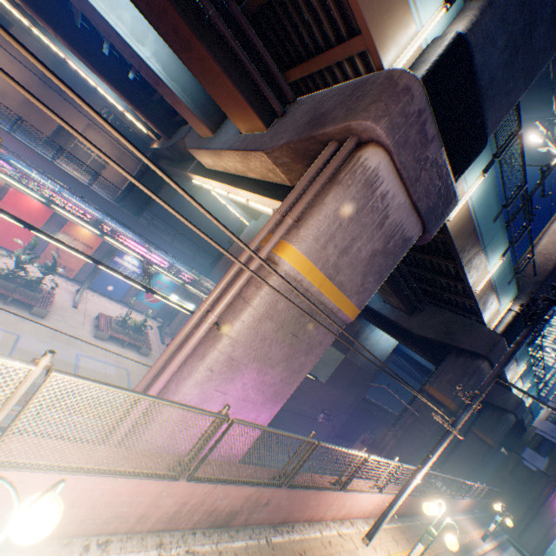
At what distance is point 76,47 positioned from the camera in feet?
57.3

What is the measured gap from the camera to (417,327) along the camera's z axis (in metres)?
16.6

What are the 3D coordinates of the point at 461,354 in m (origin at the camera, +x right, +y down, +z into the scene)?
(9.87, 4.13, 14.94)

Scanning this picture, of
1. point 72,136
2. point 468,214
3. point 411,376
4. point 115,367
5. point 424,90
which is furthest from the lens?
point 411,376

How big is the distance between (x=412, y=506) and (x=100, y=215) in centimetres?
2127

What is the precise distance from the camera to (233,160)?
35.8 ft

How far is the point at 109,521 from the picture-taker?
3840 mm

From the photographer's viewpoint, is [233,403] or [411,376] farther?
[411,376]

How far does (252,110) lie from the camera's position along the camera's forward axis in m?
8.25

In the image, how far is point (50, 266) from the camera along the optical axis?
1691 centimetres

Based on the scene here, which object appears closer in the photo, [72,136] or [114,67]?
[114,67]

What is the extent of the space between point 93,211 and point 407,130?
1676 centimetres

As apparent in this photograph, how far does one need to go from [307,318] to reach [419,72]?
231 inches

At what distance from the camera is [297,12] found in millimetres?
6520

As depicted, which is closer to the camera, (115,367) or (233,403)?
(233,403)

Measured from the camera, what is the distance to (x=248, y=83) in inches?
311

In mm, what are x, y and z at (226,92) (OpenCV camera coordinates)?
(-1556, -5582, 8367)

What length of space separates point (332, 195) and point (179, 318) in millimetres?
25390

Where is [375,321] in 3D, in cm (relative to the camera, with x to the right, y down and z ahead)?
(705, 310, 2006)

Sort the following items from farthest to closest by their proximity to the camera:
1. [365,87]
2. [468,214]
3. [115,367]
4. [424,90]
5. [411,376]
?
[411,376] → [115,367] → [468,214] → [365,87] → [424,90]

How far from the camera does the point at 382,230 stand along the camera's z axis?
265 inches

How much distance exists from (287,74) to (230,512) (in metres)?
10.6

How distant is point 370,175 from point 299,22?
13.9 feet
